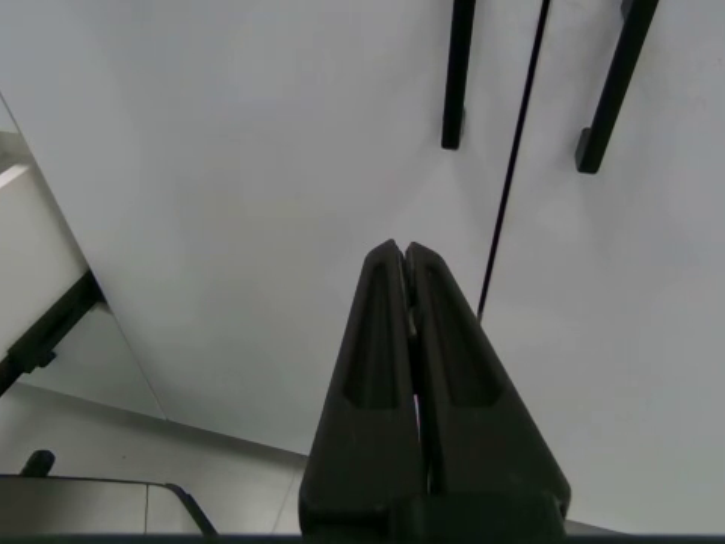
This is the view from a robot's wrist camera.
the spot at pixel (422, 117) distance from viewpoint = 30.2 cm
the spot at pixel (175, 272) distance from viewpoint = 46.5 cm
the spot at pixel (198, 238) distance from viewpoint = 42.4 cm
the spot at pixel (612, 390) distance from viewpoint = 41.6 cm
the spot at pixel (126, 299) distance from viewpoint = 51.6 cm
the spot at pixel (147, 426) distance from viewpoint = 74.4 cm
